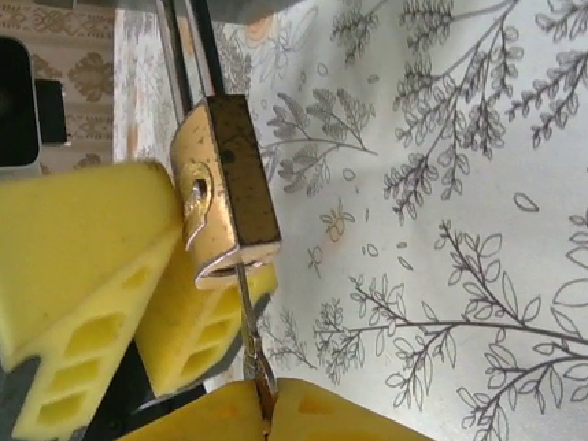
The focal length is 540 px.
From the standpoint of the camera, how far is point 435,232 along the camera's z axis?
121 mm

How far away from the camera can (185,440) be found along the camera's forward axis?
0.07m

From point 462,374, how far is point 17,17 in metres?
0.76

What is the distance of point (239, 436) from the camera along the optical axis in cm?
7.2

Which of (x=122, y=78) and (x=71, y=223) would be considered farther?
(x=122, y=78)

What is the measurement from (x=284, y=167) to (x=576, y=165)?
4.55 inches

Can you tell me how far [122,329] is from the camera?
0.328 ft

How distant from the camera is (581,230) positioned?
8.9 cm

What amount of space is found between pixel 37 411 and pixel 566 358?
95 millimetres

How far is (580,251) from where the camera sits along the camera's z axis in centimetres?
8.9

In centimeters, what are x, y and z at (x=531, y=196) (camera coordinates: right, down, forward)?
(4.2, -0.4, 9.8)

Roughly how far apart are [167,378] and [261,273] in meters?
0.04

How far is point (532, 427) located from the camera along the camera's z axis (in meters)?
0.10

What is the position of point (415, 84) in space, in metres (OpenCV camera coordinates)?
(0.028, -0.032, 0.126)

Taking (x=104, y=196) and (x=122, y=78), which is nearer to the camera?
(x=104, y=196)

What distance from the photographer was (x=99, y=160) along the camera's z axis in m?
0.74

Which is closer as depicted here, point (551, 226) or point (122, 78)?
point (551, 226)

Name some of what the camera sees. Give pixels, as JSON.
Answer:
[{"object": "key", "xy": [250, 330]}]
